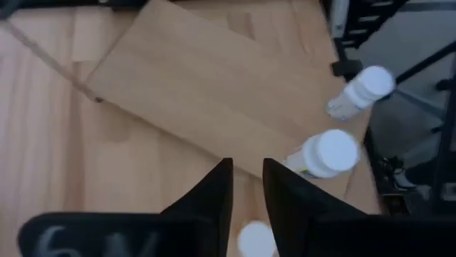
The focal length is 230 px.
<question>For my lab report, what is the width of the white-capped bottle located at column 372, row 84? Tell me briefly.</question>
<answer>About 3.8 cm, judging by the image.</answer>
